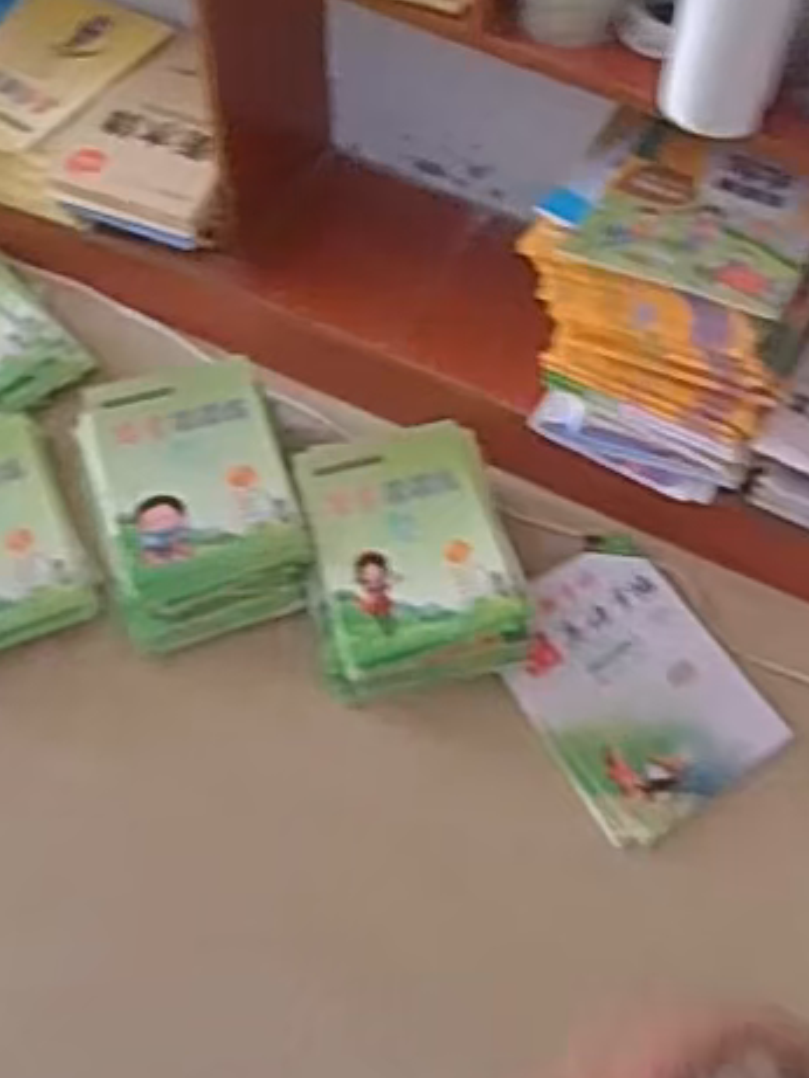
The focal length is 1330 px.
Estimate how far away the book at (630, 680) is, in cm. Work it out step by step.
Opposite edges: (546, 571), (712, 802)
True size ≈ 31.5 cm
Size in the image = √((712 - 546)² + (802 - 571)²) = 284 px
Depth = focal length × true size / size in the image = 1330 × 31.5 / 284 = 147.5 cm
